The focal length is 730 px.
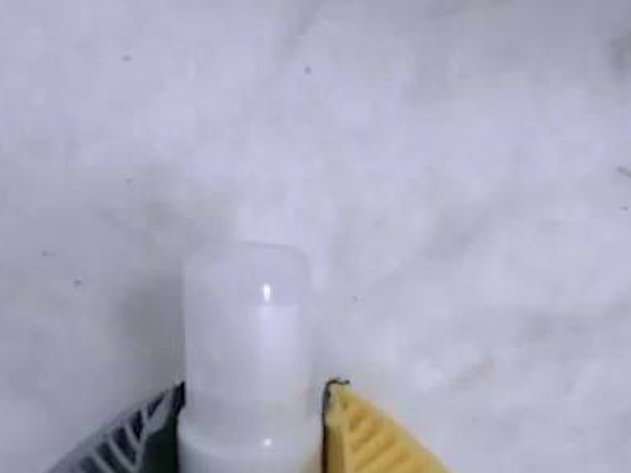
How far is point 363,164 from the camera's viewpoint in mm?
124

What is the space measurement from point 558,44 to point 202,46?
57mm

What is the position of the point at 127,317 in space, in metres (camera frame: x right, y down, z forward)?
(-0.032, 0.014, 0.124)

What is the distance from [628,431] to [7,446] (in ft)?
0.37

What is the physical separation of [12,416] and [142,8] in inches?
2.85

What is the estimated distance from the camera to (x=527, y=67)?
0.12 meters

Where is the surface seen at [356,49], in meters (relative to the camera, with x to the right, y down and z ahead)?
(0.006, -0.030, 0.121)

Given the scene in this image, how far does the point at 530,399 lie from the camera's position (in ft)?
0.44

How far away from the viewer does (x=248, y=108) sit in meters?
0.12

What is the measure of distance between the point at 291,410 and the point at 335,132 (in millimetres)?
46

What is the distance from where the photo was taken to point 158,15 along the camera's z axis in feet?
0.38

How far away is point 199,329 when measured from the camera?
109 millimetres

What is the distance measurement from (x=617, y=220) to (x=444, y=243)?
0.097 feet

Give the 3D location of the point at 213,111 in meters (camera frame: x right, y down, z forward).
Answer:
(-0.016, -0.020, 0.120)

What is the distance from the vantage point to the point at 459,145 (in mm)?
125

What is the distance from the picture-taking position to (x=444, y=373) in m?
0.13

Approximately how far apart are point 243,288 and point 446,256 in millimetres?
40

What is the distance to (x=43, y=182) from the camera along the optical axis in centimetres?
11.9
